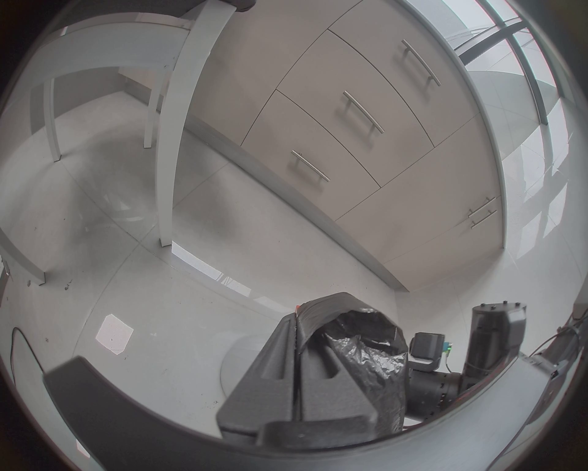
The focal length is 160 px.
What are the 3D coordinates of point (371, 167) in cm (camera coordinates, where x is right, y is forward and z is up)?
(25.0, 45.0, 21.6)

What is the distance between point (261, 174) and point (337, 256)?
1.642ft

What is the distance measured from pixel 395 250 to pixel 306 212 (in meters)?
0.456

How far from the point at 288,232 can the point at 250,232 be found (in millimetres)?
162

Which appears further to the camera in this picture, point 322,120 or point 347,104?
point 322,120

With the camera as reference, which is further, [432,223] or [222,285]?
[432,223]

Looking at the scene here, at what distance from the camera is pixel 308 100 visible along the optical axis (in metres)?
0.357

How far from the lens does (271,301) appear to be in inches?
16.43

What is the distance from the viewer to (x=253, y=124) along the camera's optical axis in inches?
16.95

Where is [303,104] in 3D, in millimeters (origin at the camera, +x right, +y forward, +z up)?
(28, 367, 367)

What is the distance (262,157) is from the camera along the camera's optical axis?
19.89 inches

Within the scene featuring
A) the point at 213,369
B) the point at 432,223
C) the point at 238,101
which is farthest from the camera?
the point at 432,223

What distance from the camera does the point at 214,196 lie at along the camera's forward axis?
0.467m

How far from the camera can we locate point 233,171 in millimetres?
578

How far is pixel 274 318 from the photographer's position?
39.7 cm

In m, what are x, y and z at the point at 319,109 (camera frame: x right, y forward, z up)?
(0.073, 0.367, 0.353)

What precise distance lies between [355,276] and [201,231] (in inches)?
27.51

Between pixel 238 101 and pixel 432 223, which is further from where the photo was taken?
pixel 432 223

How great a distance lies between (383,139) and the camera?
38.0 centimetres

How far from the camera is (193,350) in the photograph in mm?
246

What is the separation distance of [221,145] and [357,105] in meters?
0.509

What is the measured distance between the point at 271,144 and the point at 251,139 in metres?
0.071

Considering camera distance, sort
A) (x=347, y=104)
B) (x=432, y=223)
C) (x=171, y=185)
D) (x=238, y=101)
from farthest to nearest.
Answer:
(x=432, y=223) > (x=238, y=101) > (x=347, y=104) > (x=171, y=185)
